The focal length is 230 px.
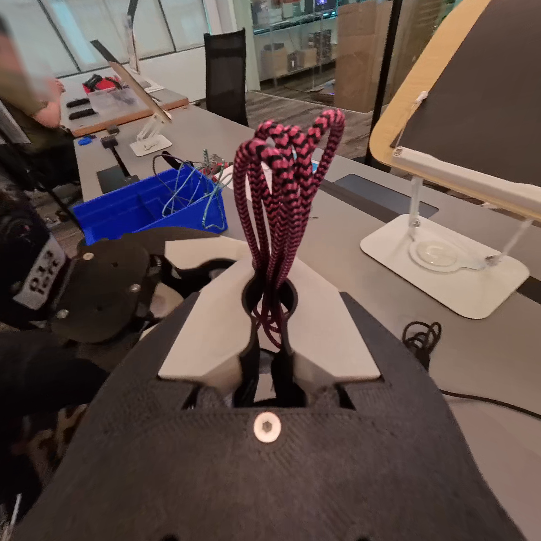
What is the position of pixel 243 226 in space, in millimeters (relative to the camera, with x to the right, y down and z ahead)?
(-11, -18, 92)

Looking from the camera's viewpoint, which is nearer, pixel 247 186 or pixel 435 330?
pixel 435 330

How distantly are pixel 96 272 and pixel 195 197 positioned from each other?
50.5 centimetres

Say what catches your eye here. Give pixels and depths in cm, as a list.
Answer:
- blue bin (140,202): 57.8 cm

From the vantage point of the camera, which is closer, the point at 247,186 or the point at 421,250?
the point at 421,250

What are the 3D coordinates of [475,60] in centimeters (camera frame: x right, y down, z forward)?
(26.4, -27.0, 29.2)

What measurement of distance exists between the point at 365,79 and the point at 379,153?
3.24m

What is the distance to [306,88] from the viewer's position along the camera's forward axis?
4093 mm

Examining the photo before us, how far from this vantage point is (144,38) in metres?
3.63

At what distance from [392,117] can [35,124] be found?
2.03 metres

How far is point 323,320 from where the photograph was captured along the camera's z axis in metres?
0.08

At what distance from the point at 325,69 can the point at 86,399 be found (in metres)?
6.37

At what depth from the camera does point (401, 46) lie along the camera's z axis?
266.8cm

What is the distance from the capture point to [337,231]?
1.636 feet

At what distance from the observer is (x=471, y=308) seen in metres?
0.34

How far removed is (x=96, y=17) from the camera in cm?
325.3

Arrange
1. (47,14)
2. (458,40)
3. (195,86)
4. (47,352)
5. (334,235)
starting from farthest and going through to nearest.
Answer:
1. (195,86)
2. (47,14)
3. (334,235)
4. (458,40)
5. (47,352)

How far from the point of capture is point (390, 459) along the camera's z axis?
0.04 m
